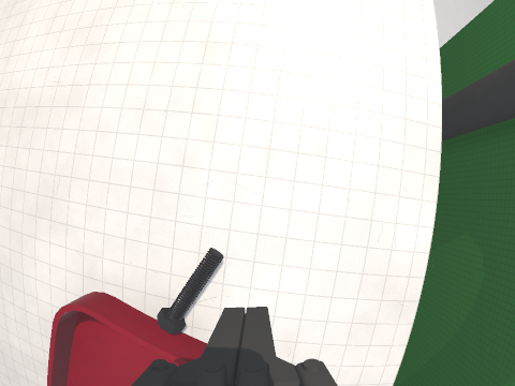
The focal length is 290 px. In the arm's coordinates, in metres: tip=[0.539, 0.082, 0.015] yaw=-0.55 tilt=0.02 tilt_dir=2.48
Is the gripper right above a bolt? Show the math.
Bolt: pixel (189, 294)
Where the gripper would land: (252, 288)
Offset right in the image: about -0.036 m
Offset up in the image: about 0.001 m
Image right, in the arm's axes = (cos(yaw), sin(yaw)) = (cos(-0.55), sin(-0.55)) = (0.853, -0.523)
Image up, in the arm's axes = (-sin(yaw), cos(yaw)) = (0.523, 0.853)
Move = offset right * image right + offset up * image up = -0.036 * (0.853, -0.523) + 0.001 * (0.523, 0.853) = (-0.030, 0.020) m
New position = tip + move = (0.539, 0.082) + (-0.030, 0.020) = (0.509, 0.102) m
Distance to move = sqrt((-0.030)^2 + 0.020^2) = 0.036 m
Lined up (within 0.02 m)? 0.036 >= 0.02, so no
